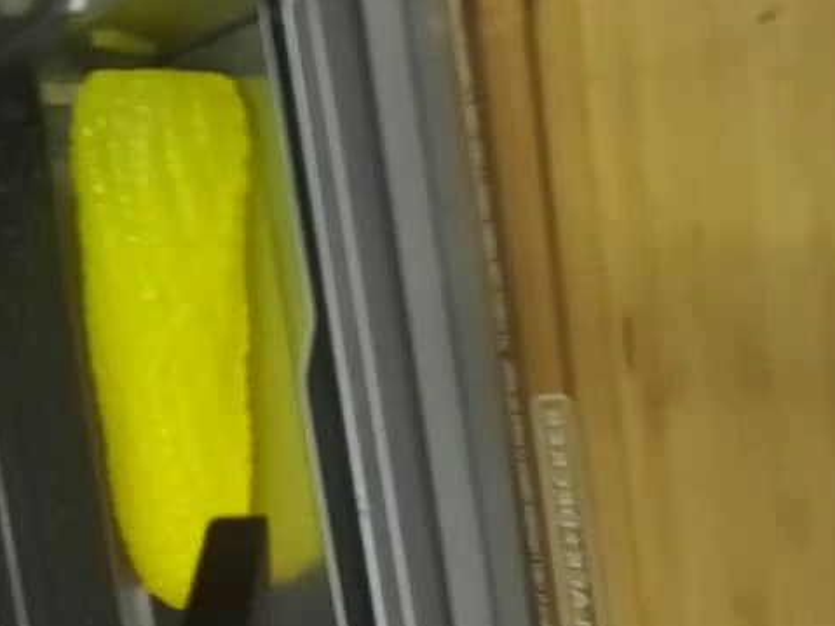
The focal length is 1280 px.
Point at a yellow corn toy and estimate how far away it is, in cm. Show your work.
Location: (164, 150)
Endpoints: (160, 70), (165, 602)
Span in pixels = √((165 − 160)² + (602 − 70)²) = 532 px
Real span ≈ 15.5 cm
Depth = focal length × real span ÷ span in pixels = 1280 × 15.5 ÷ 532 = 37.3 cm
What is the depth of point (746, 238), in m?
0.321
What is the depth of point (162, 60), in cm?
36.7
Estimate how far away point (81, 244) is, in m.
0.367
